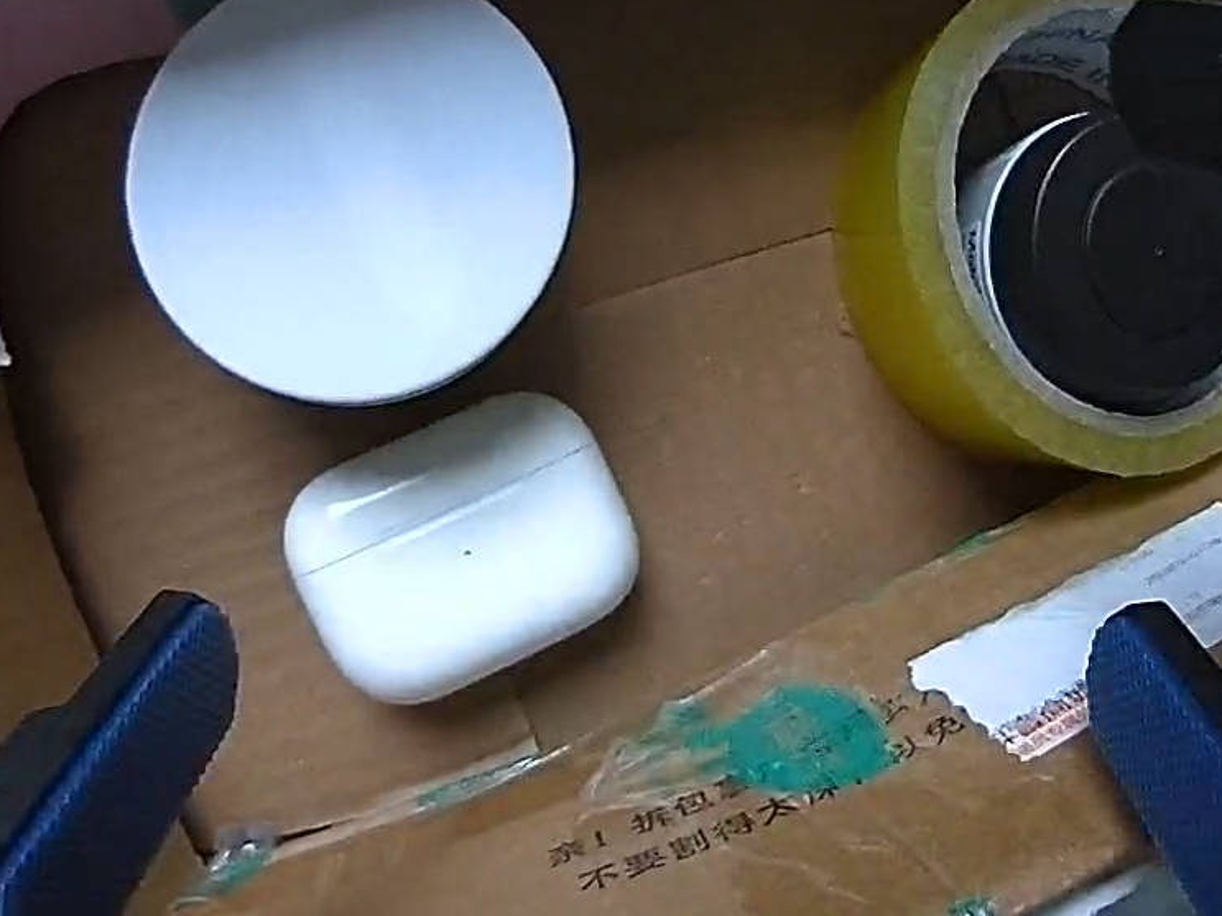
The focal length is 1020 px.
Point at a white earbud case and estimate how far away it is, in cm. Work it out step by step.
Location: (462, 571)
Edges: (410, 436), (515, 665)
Apparent span = √((515 - 410)² + (665 - 436)²) = 252 px
Real span ≈ 4.2 cm
Depth = focal length · real span / apparent span = 1020 · 4.2 / 252 = 17.0 cm
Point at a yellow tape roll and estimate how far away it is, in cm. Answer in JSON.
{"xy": [915, 283], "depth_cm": 16.3}
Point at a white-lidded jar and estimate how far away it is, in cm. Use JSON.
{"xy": [351, 181], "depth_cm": 14.3}
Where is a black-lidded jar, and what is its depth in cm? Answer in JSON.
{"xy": [1137, 267], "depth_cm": 16.2}
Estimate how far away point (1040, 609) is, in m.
0.150
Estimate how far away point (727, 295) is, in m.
0.194
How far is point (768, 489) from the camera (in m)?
0.192
